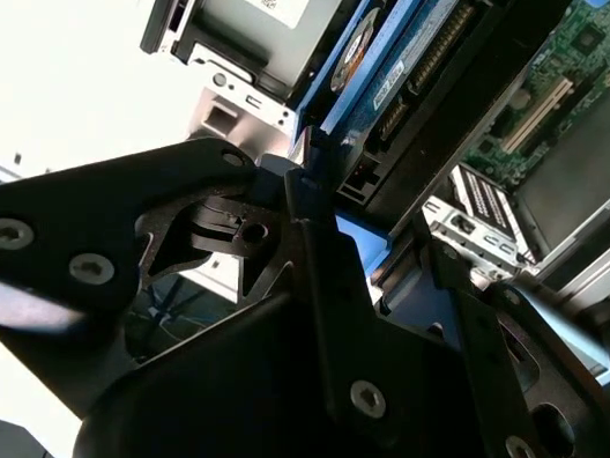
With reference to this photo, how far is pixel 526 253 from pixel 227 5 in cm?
30.9

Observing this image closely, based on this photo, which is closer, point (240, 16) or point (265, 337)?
point (265, 337)

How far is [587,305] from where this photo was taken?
0.570m

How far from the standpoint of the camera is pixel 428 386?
0.257 ft

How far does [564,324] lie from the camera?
1.804ft

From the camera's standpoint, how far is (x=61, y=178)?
81 mm

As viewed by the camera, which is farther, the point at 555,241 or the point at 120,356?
the point at 555,241

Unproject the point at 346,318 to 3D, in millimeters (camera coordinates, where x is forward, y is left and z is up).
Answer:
(79, -7, -15)

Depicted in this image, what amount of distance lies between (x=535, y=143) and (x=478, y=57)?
0.388 meters

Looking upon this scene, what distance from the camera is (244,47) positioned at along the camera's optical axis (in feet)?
1.005

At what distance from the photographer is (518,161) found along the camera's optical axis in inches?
18.23

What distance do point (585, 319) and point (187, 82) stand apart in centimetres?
56.7

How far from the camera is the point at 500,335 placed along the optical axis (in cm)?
9.6

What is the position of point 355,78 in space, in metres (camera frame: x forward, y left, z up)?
(0.148, -0.017, 0.050)

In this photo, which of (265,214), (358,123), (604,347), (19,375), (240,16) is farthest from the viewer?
(604,347)

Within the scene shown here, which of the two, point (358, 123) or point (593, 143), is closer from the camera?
point (358, 123)

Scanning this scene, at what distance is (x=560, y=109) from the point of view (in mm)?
425

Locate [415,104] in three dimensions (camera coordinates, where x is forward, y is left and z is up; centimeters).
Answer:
(12.0, -3.0, 3.3)

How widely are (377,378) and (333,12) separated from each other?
0.268 m

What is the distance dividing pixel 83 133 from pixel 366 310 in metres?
0.556

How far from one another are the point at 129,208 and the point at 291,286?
1.30 inches

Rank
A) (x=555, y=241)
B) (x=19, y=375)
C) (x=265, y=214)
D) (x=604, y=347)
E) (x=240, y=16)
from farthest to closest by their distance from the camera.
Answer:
(x=604, y=347)
(x=555, y=241)
(x=240, y=16)
(x=265, y=214)
(x=19, y=375)

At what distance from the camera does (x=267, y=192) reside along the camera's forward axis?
11.5cm
